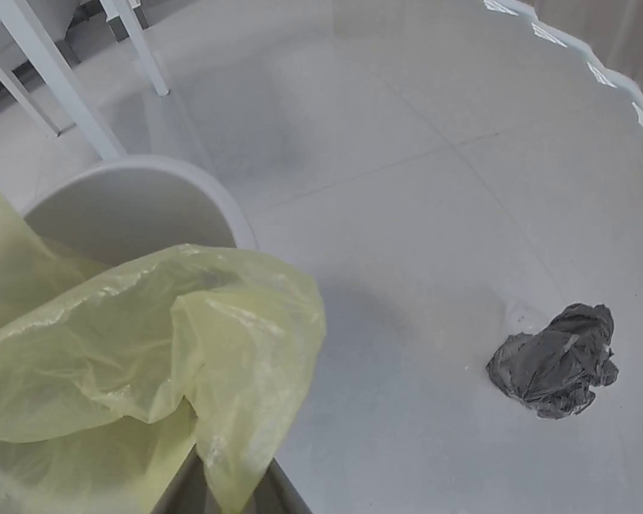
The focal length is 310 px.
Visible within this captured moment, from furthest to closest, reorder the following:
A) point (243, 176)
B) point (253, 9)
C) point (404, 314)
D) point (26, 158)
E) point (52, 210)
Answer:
point (253, 9) → point (26, 158) → point (243, 176) → point (404, 314) → point (52, 210)

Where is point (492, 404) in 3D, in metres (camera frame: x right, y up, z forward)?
(0.206, -0.161, 0.333)

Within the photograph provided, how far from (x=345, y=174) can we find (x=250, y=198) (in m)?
0.154

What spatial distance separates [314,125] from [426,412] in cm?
48.3

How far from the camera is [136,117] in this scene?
0.615 metres

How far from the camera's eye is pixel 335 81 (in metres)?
0.628

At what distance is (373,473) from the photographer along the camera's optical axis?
29.8 centimetres

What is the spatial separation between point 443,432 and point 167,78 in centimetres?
92.3

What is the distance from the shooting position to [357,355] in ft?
1.193

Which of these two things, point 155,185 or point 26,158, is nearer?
point 155,185

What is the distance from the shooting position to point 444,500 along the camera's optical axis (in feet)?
0.928

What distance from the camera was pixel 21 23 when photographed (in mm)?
170

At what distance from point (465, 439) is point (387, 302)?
0.598ft

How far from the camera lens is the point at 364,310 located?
1.283 ft

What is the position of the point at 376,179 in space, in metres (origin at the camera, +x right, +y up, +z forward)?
(0.087, 0.119, 0.490)

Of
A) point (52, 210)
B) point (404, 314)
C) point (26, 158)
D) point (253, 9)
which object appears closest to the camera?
point (52, 210)

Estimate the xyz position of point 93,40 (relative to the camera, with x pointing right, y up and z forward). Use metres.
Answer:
(-0.919, 0.999, 0.969)

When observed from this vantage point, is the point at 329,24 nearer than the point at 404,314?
No

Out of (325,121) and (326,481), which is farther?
(325,121)

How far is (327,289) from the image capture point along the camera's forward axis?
15.92 inches

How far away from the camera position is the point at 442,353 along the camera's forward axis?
363 mm

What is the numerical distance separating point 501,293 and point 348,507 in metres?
0.314

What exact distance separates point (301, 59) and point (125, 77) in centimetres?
52.7
